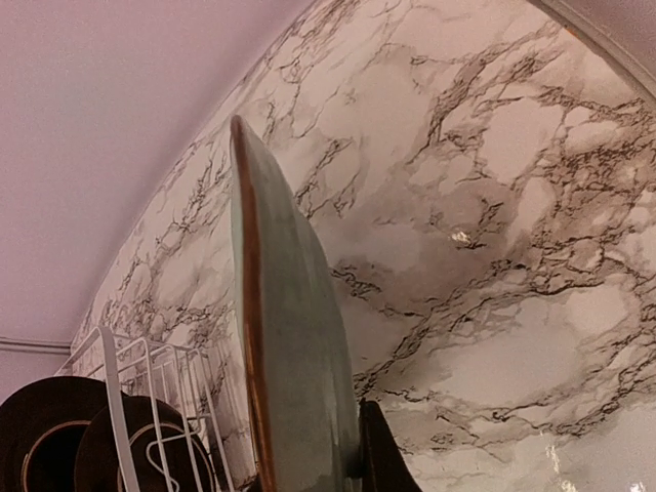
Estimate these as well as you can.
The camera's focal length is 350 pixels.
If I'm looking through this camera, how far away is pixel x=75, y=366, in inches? 28
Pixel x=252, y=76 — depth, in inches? 14
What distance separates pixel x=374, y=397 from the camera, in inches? 8
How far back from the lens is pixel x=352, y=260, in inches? 9
